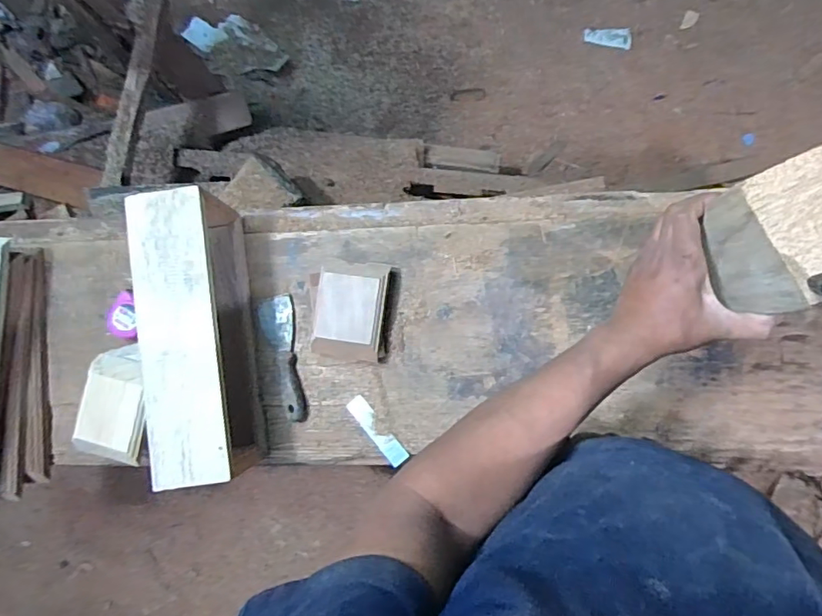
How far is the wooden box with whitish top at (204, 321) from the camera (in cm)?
77.7
